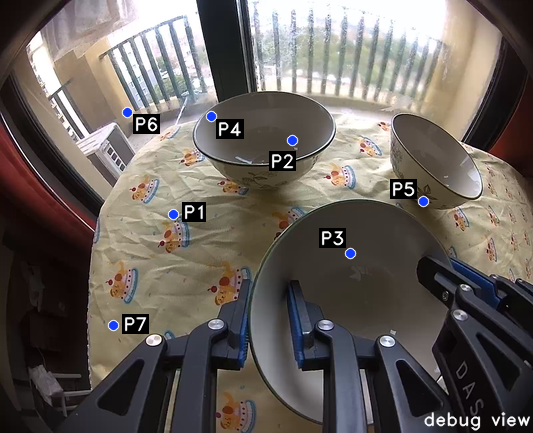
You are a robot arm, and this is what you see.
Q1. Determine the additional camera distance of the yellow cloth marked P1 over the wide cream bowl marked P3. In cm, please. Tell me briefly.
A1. 7.8 cm, approximately.

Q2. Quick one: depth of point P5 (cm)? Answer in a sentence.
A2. It's 16.5 cm away.

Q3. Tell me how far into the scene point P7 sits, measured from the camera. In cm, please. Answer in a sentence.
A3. The depth is 14.4 cm.

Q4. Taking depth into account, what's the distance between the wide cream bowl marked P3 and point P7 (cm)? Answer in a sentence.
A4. The distance is about 22.0 cm.

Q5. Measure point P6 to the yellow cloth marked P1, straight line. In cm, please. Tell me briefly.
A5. Close to 234.4 cm.

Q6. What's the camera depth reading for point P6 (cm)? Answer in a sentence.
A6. It's 154.1 cm away.

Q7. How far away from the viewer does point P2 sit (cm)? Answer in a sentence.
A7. That's 20.1 cm.

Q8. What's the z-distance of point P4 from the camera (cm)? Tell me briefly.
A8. 17.9 cm or so.

